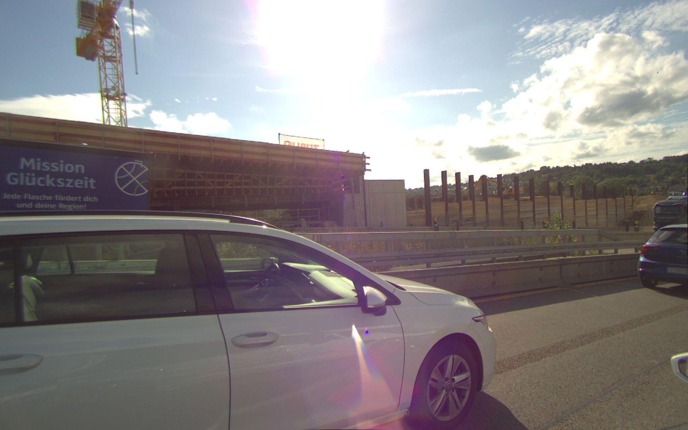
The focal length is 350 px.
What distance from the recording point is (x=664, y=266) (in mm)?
7287

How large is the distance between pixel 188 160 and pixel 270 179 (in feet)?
21.4

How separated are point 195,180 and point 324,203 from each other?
386 inches

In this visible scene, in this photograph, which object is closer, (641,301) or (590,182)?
(641,301)

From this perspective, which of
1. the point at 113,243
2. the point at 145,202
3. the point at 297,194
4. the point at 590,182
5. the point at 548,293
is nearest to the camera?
the point at 113,243

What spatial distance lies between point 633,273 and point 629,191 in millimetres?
61514

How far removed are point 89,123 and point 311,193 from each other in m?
14.4

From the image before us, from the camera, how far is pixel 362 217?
28452 millimetres

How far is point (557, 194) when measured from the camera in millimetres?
43751

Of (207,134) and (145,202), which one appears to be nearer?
(145,202)

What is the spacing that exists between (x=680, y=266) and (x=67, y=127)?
2370 cm

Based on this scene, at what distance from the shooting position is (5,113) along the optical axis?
53.7 ft

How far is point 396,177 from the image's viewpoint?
30686 mm

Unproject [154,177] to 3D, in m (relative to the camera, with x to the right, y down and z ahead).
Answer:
(-7.94, -1.60, 14.63)

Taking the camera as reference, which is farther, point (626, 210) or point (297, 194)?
point (626, 210)

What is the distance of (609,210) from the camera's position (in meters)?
51.9

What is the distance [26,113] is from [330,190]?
20.9 metres

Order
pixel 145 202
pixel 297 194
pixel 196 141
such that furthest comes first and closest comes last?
1. pixel 297 194
2. pixel 196 141
3. pixel 145 202

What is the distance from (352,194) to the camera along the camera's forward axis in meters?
27.8

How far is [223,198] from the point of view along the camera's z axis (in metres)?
24.0

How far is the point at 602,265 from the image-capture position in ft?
29.3

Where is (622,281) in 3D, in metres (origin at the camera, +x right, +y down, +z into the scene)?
(6.37, 1.42, 8.14)

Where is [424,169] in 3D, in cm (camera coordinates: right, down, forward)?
(693, -415, 3155)
